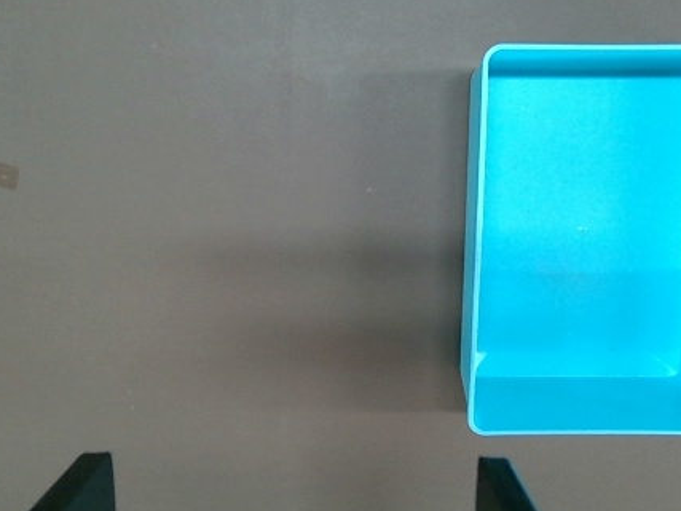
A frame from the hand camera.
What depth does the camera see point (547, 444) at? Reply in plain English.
The camera is 630 millimeters from point (547, 444).
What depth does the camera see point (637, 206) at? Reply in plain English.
The camera is 579 millimeters from point (637, 206).
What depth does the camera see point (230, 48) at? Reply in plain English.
The camera is 559 millimeters from point (230, 48).
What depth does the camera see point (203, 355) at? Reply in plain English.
The camera is 621 millimeters from point (203, 355).
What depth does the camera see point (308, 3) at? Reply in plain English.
The camera is 549 millimeters from point (308, 3).
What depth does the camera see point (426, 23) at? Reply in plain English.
The camera is 549 millimeters from point (426, 23).
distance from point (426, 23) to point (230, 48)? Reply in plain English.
I get 179 millimeters.
